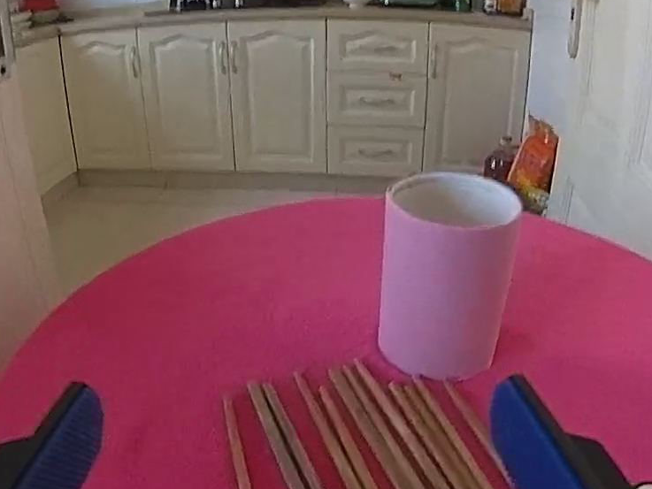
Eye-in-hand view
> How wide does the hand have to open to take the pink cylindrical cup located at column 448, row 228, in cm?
7.2cm
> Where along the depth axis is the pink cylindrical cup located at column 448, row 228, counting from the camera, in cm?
26.5cm
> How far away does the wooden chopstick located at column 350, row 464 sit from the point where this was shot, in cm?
26.0cm
